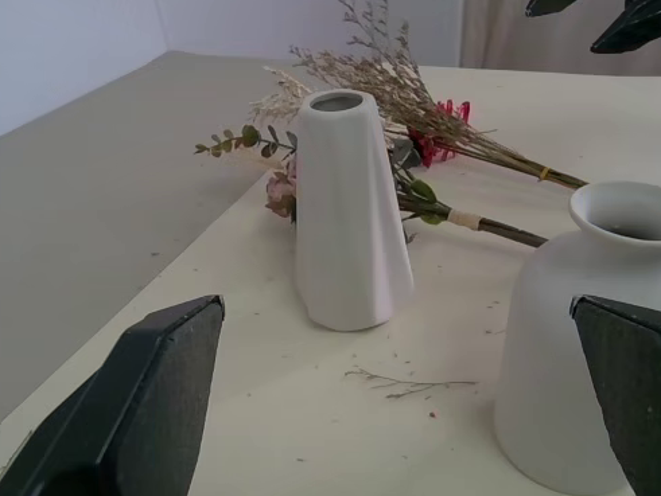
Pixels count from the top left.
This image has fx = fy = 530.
what depth is the spot at [39, 343] at
Answer in centimetres. Round it.

37 centimeters

Check whether the spot at [658, 383] lies at a greater depth than the spot at [632, 284].

No

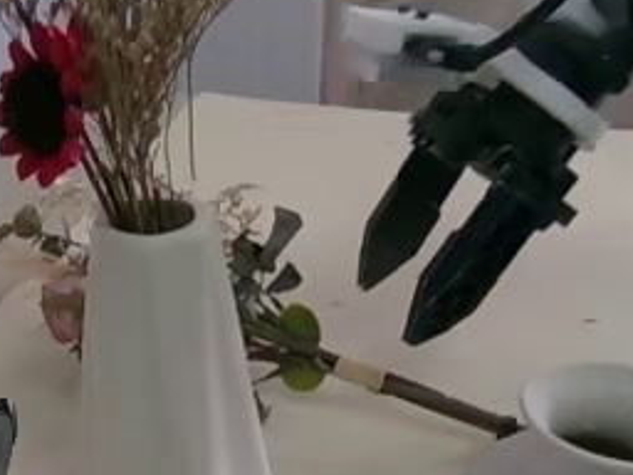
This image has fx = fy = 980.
what depth is the spot at [411, 166] at
Answer in centimetres. Round it.

46 centimeters

Check whether the spot at [488, 374] lies at a greater depth than the spot at [50, 468].

Yes

